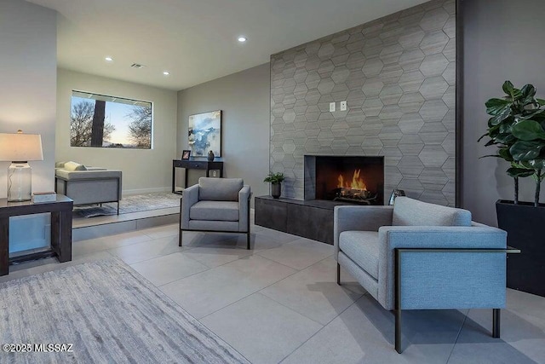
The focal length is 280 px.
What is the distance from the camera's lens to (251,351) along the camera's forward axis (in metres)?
1.57

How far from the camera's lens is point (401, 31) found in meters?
3.22

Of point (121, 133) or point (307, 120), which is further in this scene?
point (121, 133)

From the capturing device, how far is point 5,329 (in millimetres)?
1723

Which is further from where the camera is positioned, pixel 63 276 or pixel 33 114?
pixel 33 114

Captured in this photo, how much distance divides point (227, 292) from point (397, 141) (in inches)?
98.0

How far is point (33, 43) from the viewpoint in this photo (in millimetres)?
3025

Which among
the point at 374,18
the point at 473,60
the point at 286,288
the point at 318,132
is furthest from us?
the point at 318,132

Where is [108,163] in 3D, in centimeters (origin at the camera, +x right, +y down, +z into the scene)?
(-368, -42, 633)

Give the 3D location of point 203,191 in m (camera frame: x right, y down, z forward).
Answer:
(-0.92, 0.13, 3.77)

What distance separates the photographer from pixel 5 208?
8.25ft

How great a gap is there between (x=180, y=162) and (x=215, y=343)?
5.45 meters

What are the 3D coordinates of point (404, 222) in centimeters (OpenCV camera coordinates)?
(103, 31, 219)

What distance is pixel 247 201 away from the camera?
3281 millimetres

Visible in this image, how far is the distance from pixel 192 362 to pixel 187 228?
77.8 inches

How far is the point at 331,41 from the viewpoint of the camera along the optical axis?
3.87 metres

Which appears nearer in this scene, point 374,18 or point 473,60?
point 473,60

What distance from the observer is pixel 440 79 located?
9.65ft

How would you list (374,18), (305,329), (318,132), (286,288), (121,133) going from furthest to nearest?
1. (121,133)
2. (318,132)
3. (374,18)
4. (286,288)
5. (305,329)

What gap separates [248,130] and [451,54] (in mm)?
3460

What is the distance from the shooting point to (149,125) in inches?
274

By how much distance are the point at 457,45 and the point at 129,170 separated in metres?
6.56

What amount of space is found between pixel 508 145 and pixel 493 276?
129 cm
